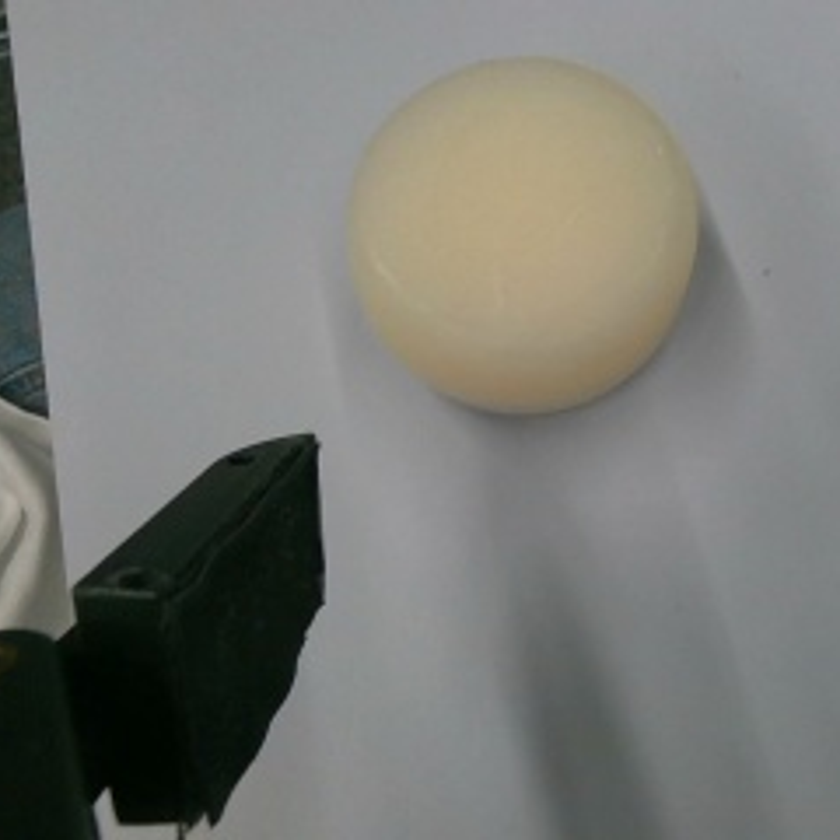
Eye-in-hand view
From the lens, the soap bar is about five inches away.
